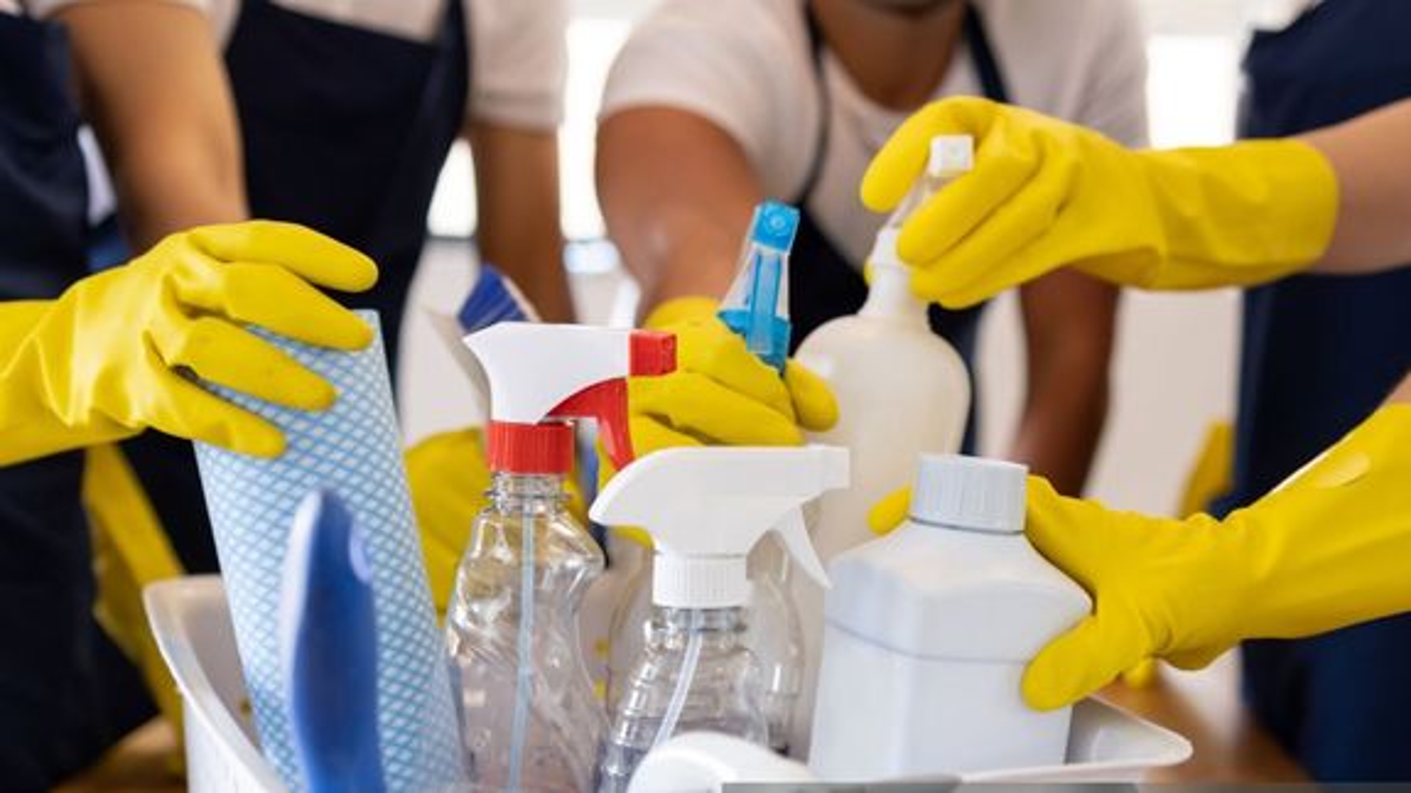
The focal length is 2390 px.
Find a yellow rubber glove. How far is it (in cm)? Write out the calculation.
Position in the image: (1098, 207)
Opposite edges: (862, 197), (1333, 217)
Apparent span = √((1333 − 862)² + (217 − 197)²) = 471 px
Physical span ≈ 23.6 cm
Depth = focal length × physical span ÷ apparent span = 2390 × 23.6 ÷ 471 = 119.8 cm
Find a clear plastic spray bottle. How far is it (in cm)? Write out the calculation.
Position in the image: (766, 560)
Opposite edges: (771, 202), (771, 747)
Apparent span = 747 − 202 = 545 px
Physical span ≈ 23.0 cm
Depth = focal length × physical span ÷ apparent span = 2390 × 23.0 ÷ 545 = 100.9 cm
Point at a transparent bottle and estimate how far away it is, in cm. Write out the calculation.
Position in the image: (759, 639)
Opposite edges: (614, 619), (803, 654)
Apparent span = √((803 − 614)² + (654 − 619)²) = 192 px
Physical span ≈ 8.1 cm
Depth = focal length × physical span ÷ apparent span = 2390 × 8.1 ÷ 192 = 100.8 cm
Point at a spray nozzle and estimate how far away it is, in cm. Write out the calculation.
Position in the image: (720, 514)
Opposite edges: (595, 519), (847, 479)
Apparent span = √((847 − 595)² + (519 − 479)²) = 255 px
Physical span ≈ 9.4 cm
Depth = focal length × physical span ÷ apparent span = 2390 × 9.4 ÷ 255 = 88.1 cm
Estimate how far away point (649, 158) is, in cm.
142.6
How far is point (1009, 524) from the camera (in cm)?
91.3
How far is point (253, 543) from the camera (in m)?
0.901
